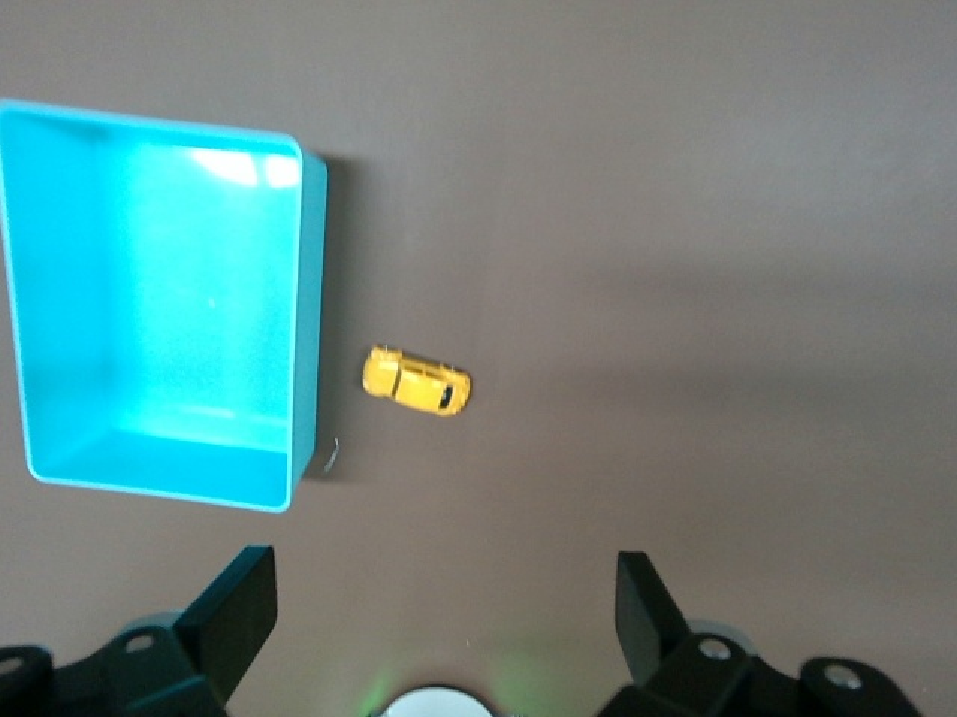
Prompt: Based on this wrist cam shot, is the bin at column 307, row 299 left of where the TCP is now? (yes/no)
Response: Yes

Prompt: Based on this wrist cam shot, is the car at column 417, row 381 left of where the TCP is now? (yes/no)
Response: Yes

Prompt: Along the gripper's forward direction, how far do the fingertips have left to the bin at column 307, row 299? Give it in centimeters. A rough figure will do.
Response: Roughly 35 centimeters.

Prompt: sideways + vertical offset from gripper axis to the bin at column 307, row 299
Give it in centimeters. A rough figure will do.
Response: Move the gripper 14 centimeters left and 9 centimeters up.

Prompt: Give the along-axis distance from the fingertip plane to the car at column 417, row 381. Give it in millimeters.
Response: 392 millimeters ahead.

